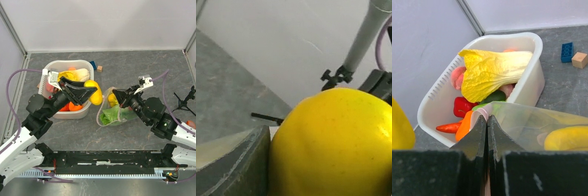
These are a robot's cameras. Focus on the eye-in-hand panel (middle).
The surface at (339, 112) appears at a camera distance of 12 cm.
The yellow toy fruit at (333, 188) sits 12 cm from the camera.
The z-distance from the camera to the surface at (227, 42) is 97 cm.
